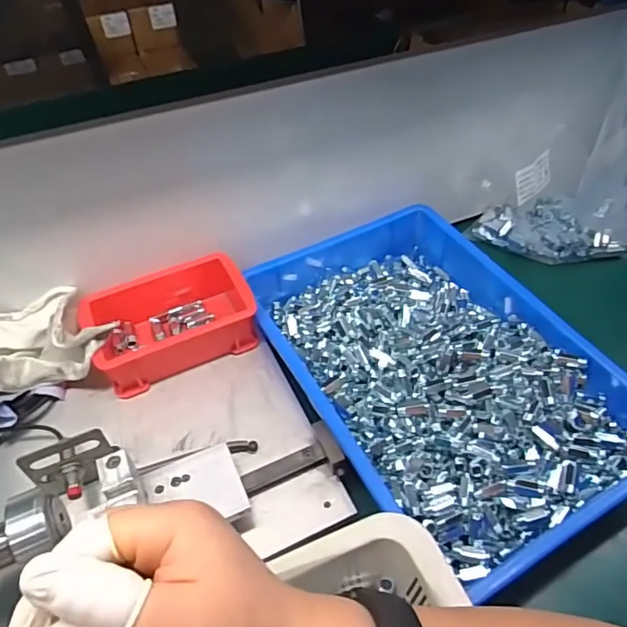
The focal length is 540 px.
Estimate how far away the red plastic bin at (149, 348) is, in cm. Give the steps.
Opposite edges: (92, 359), (254, 297)
Real size ≈ 16.8 cm
Apparent size = √((254 − 92)² + (359 − 297)²) = 173 px
Depth = focal length × real size / apparent size = 540 × 16.8 / 173 = 52.4 cm
